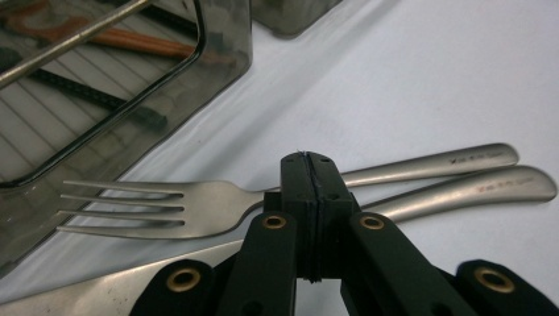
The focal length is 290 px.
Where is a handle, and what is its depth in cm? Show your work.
Location: (471, 159)
Opposite edges: (428, 155), (431, 176)
Size in pixels = √((431 − 428)² + (176 − 155)²) = 21 px
Physical size ≈ 1.0 cm
Distance from the camera = focal length × physical size ÷ size in pixels = 290 × 1.0 ÷ 21 = 13.8 cm
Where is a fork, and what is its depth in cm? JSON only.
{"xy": [214, 204], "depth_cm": 12.0}
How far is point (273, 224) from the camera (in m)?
0.071
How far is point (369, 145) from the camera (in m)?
0.140
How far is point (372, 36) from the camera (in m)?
0.176
